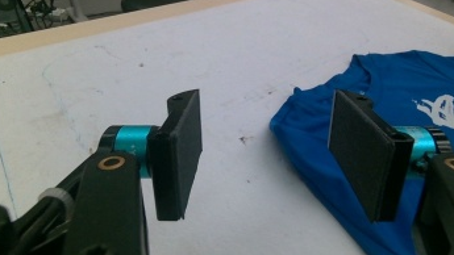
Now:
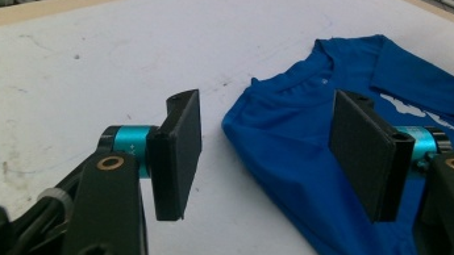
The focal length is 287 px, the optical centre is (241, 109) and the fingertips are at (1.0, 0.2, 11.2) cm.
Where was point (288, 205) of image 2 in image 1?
[330, 199]
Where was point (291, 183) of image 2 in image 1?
[334, 179]
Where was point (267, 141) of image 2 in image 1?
[311, 142]
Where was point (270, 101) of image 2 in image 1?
[311, 109]
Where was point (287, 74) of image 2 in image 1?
[326, 85]
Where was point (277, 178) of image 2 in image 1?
[321, 174]
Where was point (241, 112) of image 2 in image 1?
[285, 117]
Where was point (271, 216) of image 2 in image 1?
[314, 208]
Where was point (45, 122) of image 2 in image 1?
[119, 118]
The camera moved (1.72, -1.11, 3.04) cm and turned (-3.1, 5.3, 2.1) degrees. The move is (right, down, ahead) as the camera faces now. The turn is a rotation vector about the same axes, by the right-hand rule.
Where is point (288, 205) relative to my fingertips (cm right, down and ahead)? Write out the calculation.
In image 1: (330, 199)
Lens distortion: small
With the camera's turn undone = (330, 199) rotated by (3.1, -5.3, -2.1) degrees = (303, 178)
Disparity in y = 178 - 205 = -27 px
Pixels from centre = 178 - 109 = 69 px
Depth = (focal length · move down - pixels from centre · move ahead) / disparity = (287 · (-1.11) - 69 · 3.04) / (-27) = (-318.57 - 209.76) / (-27) = -528.33 / (-27) = 19.6 cm
Right of the camera = (x - centre x) · depth / focal length = (288 - 241) · 19.6 / 287 = 3.2 cm
Down from the camera = (y - centre y) · depth / focal length = (205 - 109) · 19.6 / 287 = 6.6 cm
From the fingertips = (right, down, depth) - fingertips = (3.2, 6.6, 19.6) - (1.0, 0.2, 11.2) = (2.2, 6.4, 8.4) cm
Is that point where the fingertips would close? no
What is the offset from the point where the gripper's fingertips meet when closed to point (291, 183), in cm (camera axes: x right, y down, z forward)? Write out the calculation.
In image 1: (334, 179)
Lens distortion: small
With the camera's turn undone = (334, 179) rotated by (3.1, -5.3, -2.1) degrees = (307, 158)
Disparity in y = 158 - 183 = -25 px
Pixels from centre = 158 - 109 = 49 px
Depth = (focal length · move down - pixels from centre · move ahead) / disparity = (287 · (-1.11) - 49 · 3.04) / (-25) = (-318.57 - 148.96) / (-25) = -467.53 / (-25) = 18.7 cm
Right of the camera = (x - centre x) · depth / focal length = (291 - 241) · 18.7 / 287 = 3.3 cm
Down from the camera = (y - centre y) · depth / focal length = (183 - 109) · 18.7 / 287 = 4.8 cm
From the fingertips = (right, down, depth) - fingertips = (3.3, 4.8, 18.7) - (1.0, 0.2, 11.2) = (2.3, 4.6, 7.5) cm
Is that point where the fingertips would close? no
